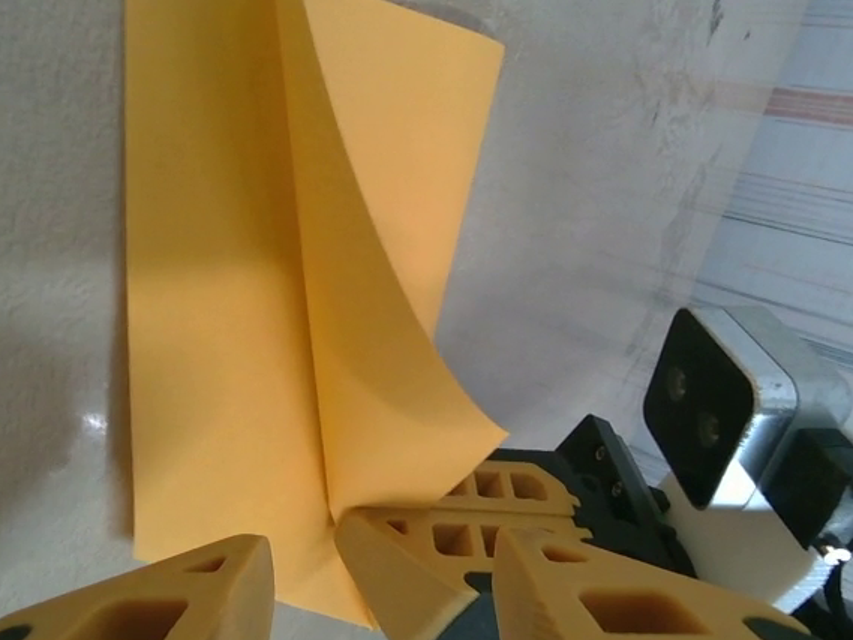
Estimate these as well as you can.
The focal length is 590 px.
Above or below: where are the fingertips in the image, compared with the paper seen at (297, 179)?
below
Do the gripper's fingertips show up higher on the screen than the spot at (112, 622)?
yes
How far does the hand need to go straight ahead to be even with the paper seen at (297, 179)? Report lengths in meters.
0.034
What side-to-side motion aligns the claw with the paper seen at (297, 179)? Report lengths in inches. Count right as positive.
-0.6
